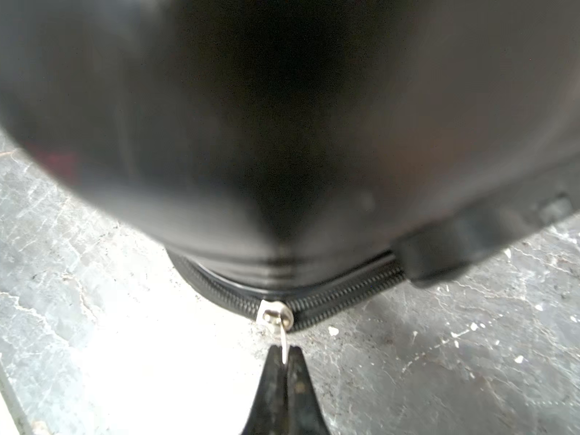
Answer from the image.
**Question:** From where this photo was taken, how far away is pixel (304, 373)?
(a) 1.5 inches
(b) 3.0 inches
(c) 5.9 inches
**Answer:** (b)

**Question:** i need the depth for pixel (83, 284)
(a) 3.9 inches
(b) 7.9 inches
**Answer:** (b)

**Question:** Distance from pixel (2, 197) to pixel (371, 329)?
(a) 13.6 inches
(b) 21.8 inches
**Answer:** (a)

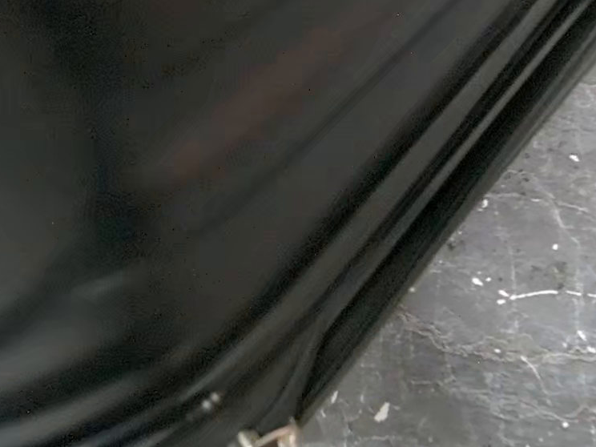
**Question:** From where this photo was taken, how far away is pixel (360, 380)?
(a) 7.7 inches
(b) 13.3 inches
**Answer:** (a)

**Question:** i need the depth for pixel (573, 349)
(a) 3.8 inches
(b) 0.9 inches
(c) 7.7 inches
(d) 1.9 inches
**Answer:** (c)

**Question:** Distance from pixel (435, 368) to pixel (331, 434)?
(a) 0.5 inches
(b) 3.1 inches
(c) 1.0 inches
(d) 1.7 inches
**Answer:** (d)

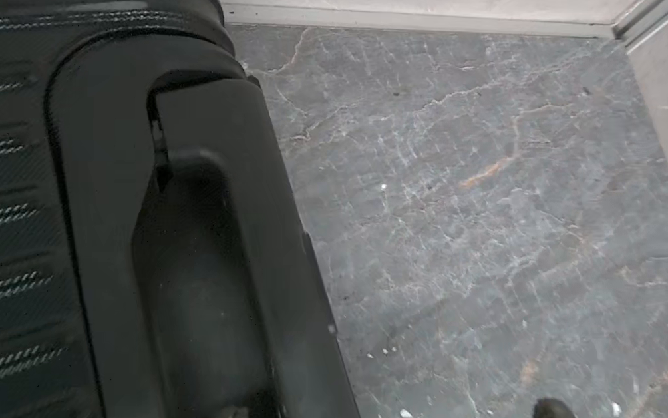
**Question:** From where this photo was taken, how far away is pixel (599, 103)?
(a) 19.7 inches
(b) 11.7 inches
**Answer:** (a)

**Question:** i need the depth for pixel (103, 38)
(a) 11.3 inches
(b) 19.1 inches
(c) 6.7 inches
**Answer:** (c)

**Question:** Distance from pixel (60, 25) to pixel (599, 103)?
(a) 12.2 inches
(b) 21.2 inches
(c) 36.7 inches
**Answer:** (b)

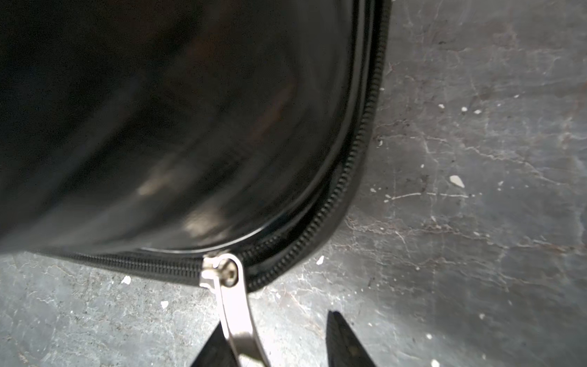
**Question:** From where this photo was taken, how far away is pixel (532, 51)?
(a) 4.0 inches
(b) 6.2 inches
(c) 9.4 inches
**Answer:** (b)

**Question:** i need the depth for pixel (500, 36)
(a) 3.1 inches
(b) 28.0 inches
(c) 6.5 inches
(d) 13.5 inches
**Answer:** (c)

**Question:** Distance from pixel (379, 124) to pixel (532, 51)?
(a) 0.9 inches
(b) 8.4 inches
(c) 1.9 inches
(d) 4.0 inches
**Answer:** (d)

